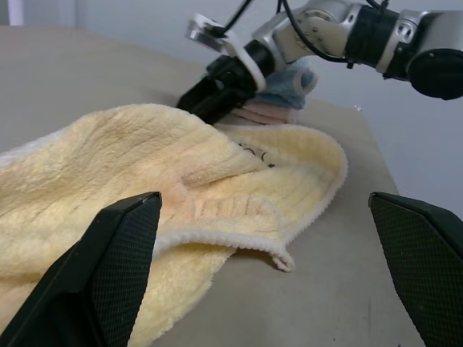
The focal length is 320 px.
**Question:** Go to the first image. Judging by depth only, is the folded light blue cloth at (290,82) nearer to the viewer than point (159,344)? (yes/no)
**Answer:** no

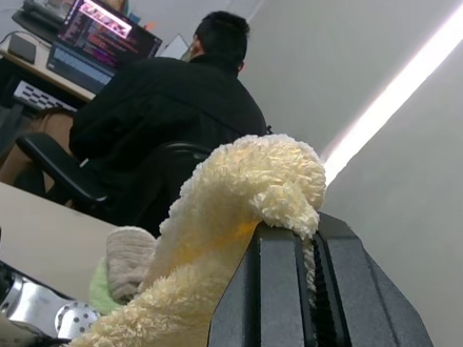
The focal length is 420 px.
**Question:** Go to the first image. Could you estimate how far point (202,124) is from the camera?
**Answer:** 260 millimetres from the camera.

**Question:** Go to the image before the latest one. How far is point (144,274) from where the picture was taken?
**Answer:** 87 millimetres or so.

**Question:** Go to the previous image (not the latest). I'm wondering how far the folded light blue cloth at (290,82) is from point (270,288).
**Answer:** About 275 millimetres apart.

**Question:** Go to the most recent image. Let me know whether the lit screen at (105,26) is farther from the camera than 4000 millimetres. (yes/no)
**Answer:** no

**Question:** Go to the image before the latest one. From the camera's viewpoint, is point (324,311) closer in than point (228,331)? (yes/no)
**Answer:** no

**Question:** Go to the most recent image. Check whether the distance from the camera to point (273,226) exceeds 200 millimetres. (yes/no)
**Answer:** no

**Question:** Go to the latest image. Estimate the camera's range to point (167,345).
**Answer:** Depth: 108 millimetres.

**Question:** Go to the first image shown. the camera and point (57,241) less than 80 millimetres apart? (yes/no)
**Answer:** no

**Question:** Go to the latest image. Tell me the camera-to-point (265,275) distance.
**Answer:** About 70 millimetres from the camera.

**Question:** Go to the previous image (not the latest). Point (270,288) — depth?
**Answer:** I'd estimate 194 millimetres.

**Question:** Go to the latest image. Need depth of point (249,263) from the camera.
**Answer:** Estimated at 75 millimetres.

